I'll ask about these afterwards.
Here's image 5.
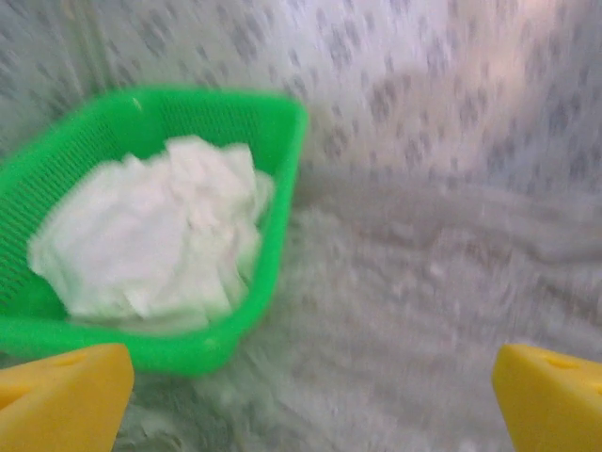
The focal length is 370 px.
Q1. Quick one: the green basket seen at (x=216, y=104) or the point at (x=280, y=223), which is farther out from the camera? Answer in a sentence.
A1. It's the green basket seen at (x=216, y=104).

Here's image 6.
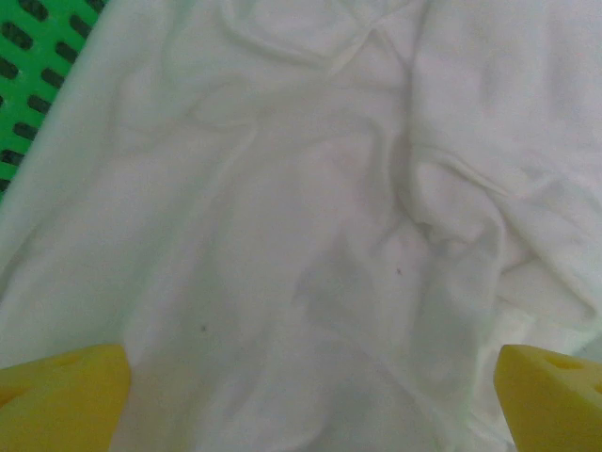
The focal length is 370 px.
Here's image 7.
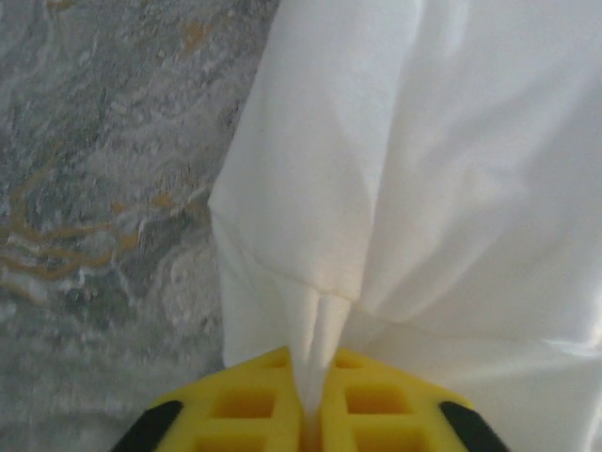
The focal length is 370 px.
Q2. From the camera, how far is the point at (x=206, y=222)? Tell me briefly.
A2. Roughly 10.6 cm from the viewpoint.

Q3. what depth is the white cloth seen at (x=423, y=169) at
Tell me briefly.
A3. Around 10.6 cm.

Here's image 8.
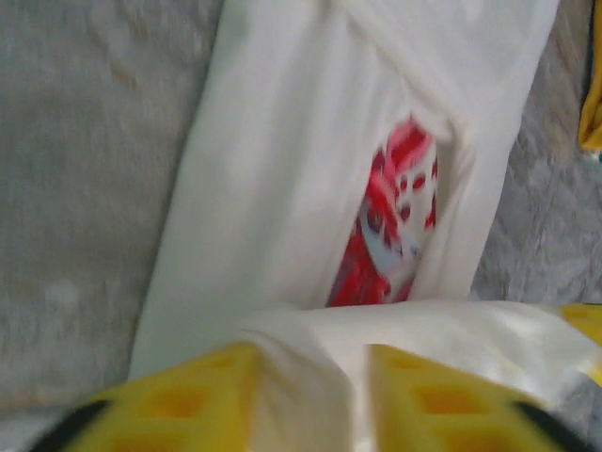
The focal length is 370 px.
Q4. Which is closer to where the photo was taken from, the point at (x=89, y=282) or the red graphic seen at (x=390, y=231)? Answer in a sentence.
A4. The point at (x=89, y=282) is closest.

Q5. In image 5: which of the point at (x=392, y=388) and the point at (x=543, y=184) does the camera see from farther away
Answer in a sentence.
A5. The farther one is the point at (x=543, y=184).

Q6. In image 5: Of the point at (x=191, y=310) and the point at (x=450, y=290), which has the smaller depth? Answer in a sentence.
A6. The point at (x=191, y=310) is nearer.

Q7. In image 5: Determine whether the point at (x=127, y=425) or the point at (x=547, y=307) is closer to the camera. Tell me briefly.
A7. Going with the point at (x=127, y=425).

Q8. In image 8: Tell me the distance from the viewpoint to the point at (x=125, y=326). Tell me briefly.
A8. Maybe 14.4 cm.

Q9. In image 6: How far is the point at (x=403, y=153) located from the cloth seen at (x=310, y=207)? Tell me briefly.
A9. Roughly 3.4 cm.

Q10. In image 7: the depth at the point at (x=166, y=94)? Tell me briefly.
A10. Around 10.5 cm.

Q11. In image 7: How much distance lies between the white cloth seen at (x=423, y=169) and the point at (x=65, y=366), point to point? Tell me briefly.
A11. Around 12.0 cm.

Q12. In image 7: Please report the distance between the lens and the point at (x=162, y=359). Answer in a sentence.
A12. That's 10.8 cm.

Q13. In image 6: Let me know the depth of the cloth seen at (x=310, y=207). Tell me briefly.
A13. Approximately 11.6 cm.

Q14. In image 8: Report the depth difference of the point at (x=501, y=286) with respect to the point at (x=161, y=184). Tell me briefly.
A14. About 19.8 cm.

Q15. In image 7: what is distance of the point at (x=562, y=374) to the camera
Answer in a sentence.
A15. Its depth is about 10.6 cm.

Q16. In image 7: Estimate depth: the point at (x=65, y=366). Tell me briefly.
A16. Close to 10.8 cm.

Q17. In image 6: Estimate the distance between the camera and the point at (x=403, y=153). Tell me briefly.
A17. Looks like 11.8 cm.

